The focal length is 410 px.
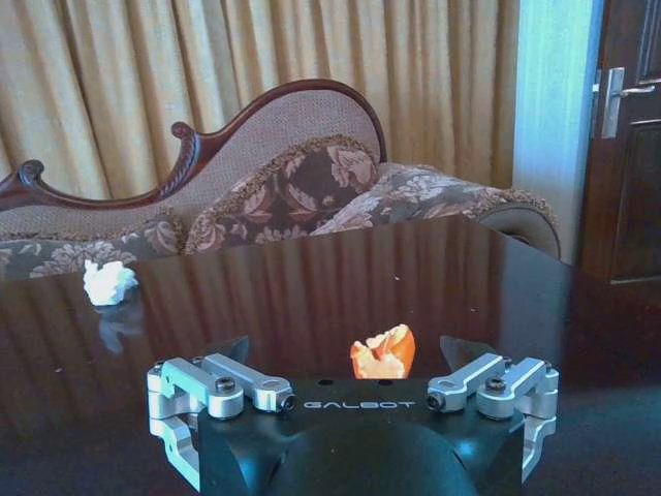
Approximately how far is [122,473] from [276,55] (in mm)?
2157

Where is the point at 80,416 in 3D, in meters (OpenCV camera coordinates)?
(-0.151, 0.102, 0.246)

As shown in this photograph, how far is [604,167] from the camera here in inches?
60.05

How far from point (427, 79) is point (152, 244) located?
1.719 m

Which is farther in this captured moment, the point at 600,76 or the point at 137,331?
the point at 600,76

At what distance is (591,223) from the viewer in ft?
5.254

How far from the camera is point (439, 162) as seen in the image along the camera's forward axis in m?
2.321

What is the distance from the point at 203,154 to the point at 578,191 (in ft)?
4.966

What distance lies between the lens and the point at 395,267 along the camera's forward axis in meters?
0.429

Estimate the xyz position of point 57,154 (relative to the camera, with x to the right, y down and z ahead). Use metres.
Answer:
(-1.331, -0.476, 1.984)

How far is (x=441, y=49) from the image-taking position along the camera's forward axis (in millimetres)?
2170

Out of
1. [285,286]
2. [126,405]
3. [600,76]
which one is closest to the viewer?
[126,405]

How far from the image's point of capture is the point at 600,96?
1449mm

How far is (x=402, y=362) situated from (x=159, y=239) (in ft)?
4.470

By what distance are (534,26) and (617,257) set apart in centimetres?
104.7

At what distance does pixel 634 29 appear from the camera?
4.509ft

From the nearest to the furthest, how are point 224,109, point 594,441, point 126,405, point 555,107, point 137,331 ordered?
1. point 594,441
2. point 126,405
3. point 137,331
4. point 555,107
5. point 224,109

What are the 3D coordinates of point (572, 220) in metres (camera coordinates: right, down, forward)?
(1.031, -0.125, 1.681)

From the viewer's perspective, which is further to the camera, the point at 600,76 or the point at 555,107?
the point at 555,107

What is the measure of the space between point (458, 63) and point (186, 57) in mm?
1451

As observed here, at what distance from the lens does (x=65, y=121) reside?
1.929 m

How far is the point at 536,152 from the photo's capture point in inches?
72.71

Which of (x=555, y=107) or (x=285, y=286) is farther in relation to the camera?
(x=555, y=107)
